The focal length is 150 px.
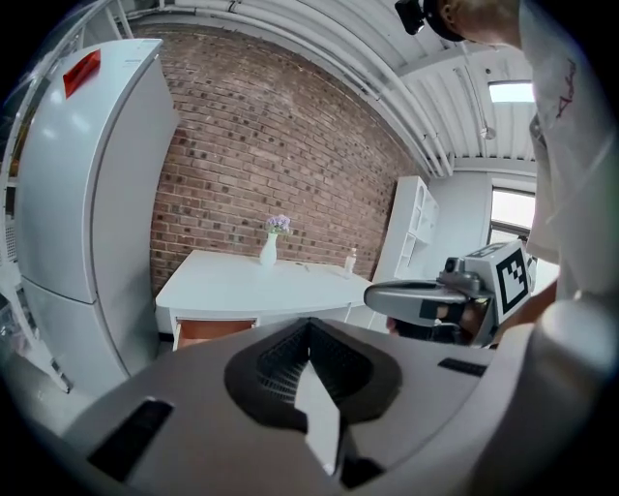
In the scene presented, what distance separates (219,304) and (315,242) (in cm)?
92.7

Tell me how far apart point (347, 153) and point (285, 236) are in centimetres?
94.1

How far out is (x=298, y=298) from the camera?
586 mm

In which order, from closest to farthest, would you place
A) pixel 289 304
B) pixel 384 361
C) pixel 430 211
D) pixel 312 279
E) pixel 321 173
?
1. pixel 384 361
2. pixel 289 304
3. pixel 312 279
4. pixel 321 173
5. pixel 430 211

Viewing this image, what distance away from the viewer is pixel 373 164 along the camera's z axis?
1361mm

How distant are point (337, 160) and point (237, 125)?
0.816 meters

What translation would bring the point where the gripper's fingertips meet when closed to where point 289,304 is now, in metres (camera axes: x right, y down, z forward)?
(-0.085, 0.158, 0.412)

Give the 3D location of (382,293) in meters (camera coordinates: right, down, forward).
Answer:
(0.073, 0.045, 0.135)

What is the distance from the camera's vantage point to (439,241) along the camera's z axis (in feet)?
6.427

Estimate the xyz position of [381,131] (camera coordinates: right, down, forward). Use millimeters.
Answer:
(826, -1355, 1329)

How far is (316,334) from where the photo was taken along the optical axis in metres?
0.091

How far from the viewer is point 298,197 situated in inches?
41.59

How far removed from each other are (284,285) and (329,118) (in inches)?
53.37

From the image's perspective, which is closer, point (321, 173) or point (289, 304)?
point (289, 304)

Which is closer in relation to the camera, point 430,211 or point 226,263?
point 226,263

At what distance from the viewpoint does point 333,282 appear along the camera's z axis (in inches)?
35.29

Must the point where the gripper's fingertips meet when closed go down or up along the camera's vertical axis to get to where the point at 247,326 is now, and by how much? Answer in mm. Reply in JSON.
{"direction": "down", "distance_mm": 267}

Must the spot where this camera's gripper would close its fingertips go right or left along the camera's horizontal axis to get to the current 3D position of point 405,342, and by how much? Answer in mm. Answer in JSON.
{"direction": "right", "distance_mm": 40}

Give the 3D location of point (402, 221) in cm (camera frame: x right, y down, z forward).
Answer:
(104.1, -30.0, 147.2)

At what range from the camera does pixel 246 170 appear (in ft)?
2.727

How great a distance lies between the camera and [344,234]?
1.375 meters

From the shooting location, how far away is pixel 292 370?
3.22 inches

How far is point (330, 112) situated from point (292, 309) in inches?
58.91

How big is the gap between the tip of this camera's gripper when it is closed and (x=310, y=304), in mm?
486

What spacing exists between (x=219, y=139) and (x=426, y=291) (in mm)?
1143

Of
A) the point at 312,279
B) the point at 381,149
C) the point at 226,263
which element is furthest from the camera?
the point at 381,149

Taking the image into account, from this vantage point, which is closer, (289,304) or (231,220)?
(289,304)
